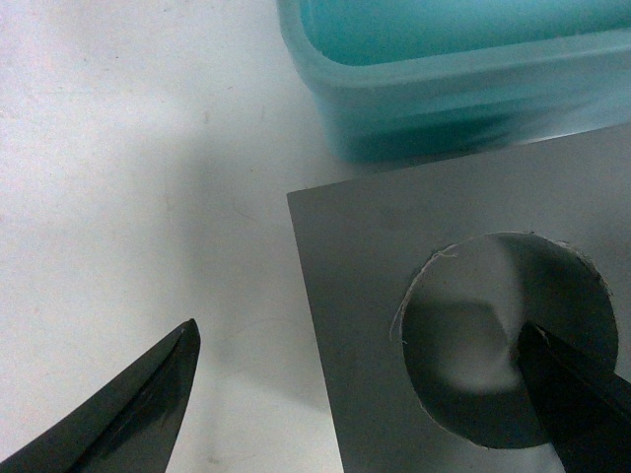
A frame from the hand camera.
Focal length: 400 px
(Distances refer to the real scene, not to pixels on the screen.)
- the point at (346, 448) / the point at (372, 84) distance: 8.3 centimeters.
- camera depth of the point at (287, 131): 17.6 centimeters.
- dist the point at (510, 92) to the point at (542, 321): 6.0 centimeters.
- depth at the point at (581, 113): 13.8 centimeters.
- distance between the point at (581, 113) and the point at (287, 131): 11.3 centimeters.
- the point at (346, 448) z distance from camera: 9.3 centimeters.
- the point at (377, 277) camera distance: 9.4 centimeters.
